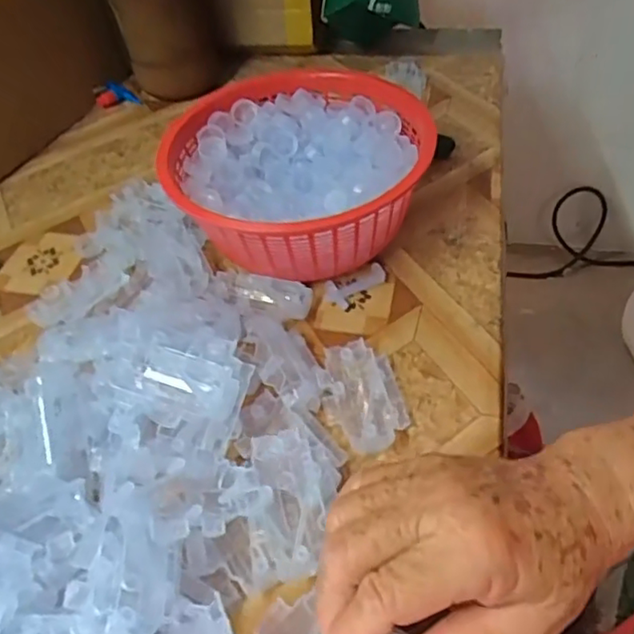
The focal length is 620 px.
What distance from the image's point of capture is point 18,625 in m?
0.266

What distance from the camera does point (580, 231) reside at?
5.092ft

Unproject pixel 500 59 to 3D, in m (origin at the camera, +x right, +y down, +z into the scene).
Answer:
(0.198, -0.277, 0.644)

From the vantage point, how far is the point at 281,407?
36.1 centimetres

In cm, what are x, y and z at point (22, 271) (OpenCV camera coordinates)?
(-22.5, -3.6, 48.7)

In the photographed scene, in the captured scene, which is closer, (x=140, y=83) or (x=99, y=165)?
(x=99, y=165)

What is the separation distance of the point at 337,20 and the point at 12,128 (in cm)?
34.2

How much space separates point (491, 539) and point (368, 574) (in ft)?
0.166

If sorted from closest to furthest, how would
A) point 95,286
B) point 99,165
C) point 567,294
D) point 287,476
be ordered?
1. point 287,476
2. point 95,286
3. point 99,165
4. point 567,294

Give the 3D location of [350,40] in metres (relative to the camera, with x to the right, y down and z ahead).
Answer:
(0.039, -0.318, 0.695)

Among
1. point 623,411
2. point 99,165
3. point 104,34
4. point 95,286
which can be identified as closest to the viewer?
point 95,286

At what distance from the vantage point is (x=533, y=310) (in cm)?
141.4

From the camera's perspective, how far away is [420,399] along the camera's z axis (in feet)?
1.215

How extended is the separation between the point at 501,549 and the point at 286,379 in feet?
0.519

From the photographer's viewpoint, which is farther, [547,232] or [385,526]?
[547,232]

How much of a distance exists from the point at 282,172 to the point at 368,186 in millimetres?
82

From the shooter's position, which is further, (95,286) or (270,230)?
(95,286)

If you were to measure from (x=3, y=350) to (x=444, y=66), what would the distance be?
511 millimetres

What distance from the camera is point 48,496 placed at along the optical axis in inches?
12.18

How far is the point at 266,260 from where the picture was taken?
1.358 feet

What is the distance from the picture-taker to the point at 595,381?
127.1 cm

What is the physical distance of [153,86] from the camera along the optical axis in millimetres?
646

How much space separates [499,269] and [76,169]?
0.394 m
